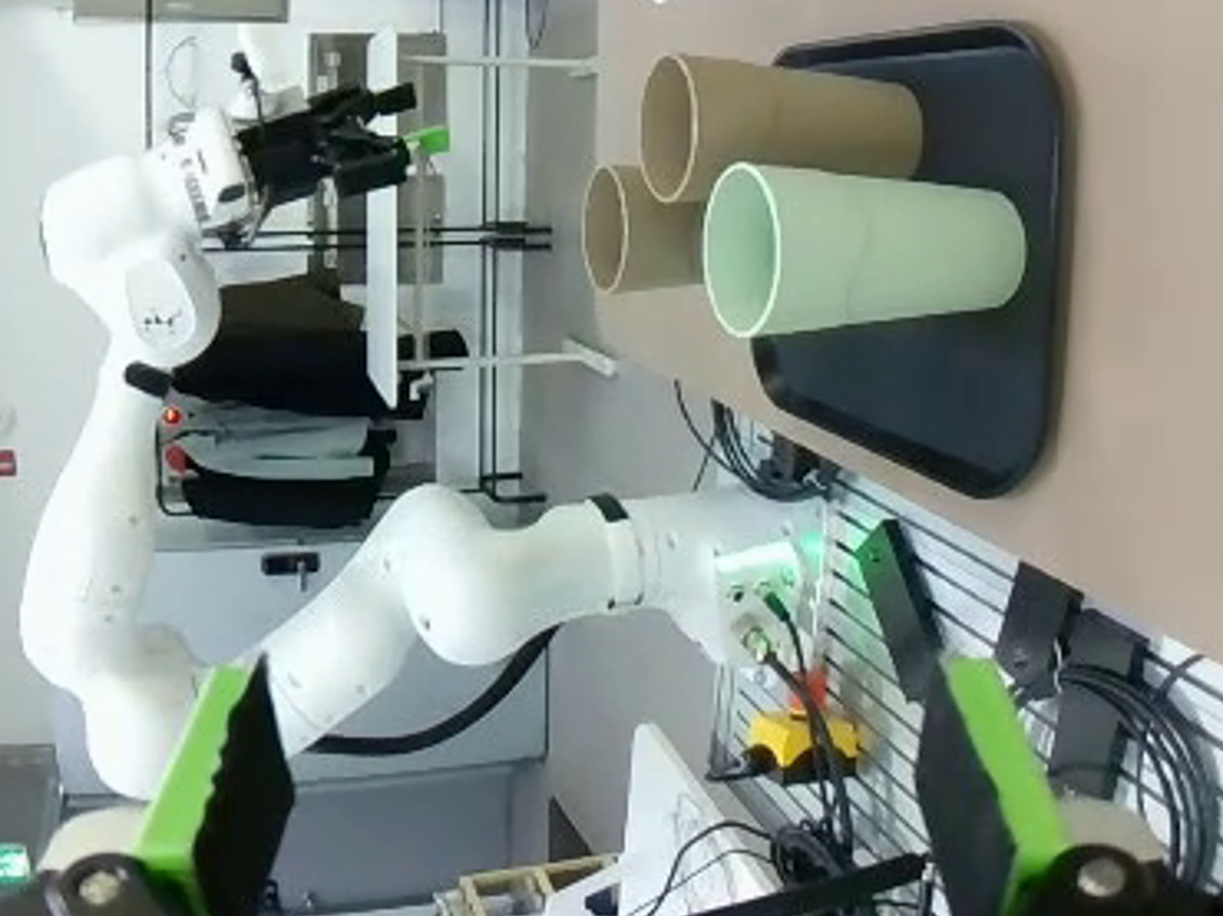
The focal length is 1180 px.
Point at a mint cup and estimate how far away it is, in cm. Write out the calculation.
Position in the image: (811, 249)
Opposite edges: (864, 180), (864, 322)
Size in the image = 322 − 180 = 142 px
True size ≈ 7.2 cm
Distance = focal length × true size ÷ size in the image = 1180 × 7.2 ÷ 142 = 59.8 cm
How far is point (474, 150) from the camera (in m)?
4.33
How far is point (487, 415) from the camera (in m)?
4.42
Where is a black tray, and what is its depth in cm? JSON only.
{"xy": [950, 395], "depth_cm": 67.2}
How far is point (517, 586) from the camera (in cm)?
105.9
